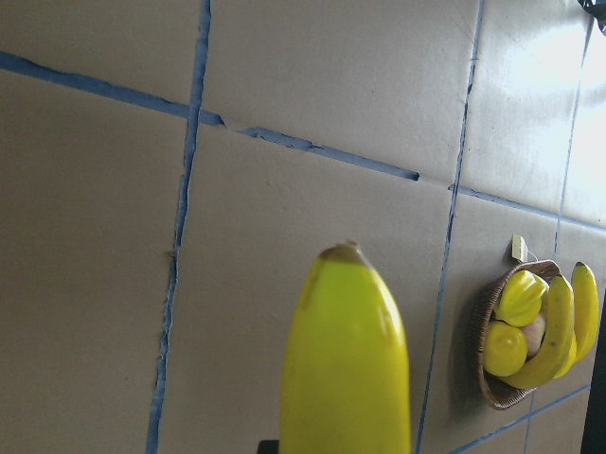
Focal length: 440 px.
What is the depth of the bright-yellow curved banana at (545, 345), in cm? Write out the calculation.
Physical size ≈ 16.0 cm
Opposite edges: (523, 388), (572, 296)
Size in pixels = √((572 - 523)² + (388 - 296)²) = 104 px
Distance from the camera = focal length × physical size / size in pixels = 440 × 16.0 / 104 = 67.7 cm
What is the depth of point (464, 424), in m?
0.692
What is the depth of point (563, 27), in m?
0.791
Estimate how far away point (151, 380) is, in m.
0.341
